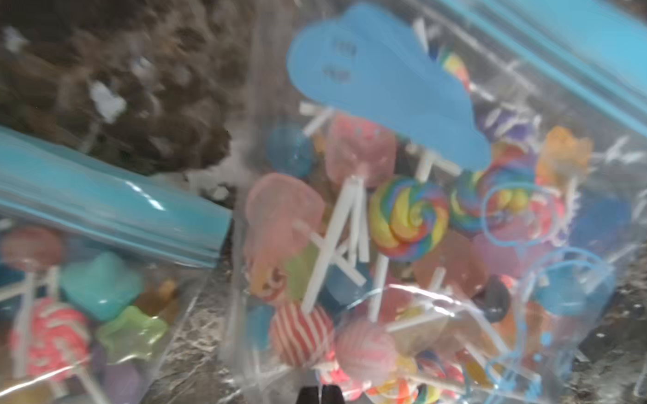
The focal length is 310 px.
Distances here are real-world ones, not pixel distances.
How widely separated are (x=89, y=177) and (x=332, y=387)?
88mm

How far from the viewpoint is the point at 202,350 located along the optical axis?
0.393 feet

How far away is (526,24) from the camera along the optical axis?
0.097m

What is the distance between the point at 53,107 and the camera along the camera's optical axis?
0.298ft

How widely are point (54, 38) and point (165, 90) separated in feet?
0.098

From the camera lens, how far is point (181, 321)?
0.112m

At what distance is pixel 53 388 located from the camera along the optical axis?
9.3cm

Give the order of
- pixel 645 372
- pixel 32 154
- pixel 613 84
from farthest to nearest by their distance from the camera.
pixel 645 372 > pixel 613 84 > pixel 32 154

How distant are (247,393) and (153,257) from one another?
7.1 centimetres

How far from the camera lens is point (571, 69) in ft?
0.337

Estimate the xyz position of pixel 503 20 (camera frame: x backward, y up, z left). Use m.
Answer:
(-0.096, 0.049, -0.053)

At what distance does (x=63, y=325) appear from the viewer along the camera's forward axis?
92mm

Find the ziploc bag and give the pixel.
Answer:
(430,239)

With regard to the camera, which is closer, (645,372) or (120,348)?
(120,348)

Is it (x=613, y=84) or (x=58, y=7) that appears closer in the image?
(x=58, y=7)

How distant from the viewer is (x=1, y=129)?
0.268 feet

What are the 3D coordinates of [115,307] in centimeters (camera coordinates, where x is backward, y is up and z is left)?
(-9.8, -3.3, 6.8)

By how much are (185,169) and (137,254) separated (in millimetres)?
31
